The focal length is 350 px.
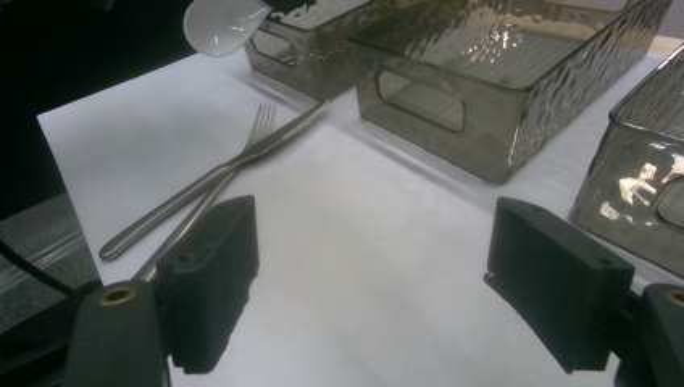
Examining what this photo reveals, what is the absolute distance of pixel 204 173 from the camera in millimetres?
309

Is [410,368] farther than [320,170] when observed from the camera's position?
No

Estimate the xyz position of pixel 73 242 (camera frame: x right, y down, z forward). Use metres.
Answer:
(-0.904, 0.166, 1.173)

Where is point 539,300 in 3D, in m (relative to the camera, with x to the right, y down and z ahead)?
(0.047, 0.025, 0.083)

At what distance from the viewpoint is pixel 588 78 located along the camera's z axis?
0.258 meters

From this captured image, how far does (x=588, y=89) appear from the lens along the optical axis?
27.2cm

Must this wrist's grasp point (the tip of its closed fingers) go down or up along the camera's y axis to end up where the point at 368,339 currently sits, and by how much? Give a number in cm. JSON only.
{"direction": "down", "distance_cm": 7.1}

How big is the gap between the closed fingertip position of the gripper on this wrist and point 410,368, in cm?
10.4

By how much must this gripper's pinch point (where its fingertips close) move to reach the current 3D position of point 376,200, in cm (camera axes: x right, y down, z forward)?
(1.7, -0.1, 14.5)

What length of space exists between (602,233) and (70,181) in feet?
1.407

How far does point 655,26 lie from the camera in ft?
1.046

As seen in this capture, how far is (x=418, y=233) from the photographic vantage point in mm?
231

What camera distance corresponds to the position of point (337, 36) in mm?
331

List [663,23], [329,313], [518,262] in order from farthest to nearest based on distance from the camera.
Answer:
[663,23]
[329,313]
[518,262]

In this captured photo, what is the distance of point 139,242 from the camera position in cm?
26.0

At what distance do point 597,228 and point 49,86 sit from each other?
1319mm

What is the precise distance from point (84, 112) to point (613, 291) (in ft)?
1.722

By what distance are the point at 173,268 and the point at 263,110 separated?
0.327 m

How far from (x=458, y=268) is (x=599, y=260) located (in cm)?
14.4

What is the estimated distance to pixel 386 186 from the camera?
265mm

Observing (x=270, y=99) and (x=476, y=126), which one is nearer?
(x=476, y=126)

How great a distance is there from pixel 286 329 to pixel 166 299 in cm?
14.3

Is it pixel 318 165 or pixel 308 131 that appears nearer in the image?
pixel 318 165

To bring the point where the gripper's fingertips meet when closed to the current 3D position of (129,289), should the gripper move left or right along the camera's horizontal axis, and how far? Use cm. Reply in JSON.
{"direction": "left", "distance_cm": 4.7}

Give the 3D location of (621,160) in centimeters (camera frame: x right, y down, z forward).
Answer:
(13.9, -1.6, 17.3)

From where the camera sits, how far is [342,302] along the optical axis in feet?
0.668

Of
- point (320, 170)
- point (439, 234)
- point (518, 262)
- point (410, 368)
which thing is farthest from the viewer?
point (320, 170)
